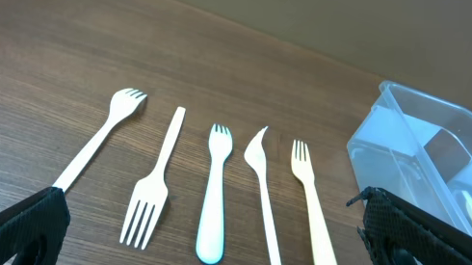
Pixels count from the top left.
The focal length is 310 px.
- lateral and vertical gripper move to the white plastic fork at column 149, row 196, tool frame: left by 6 centimeters, down by 12 centimeters
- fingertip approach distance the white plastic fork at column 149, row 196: 13 centimeters
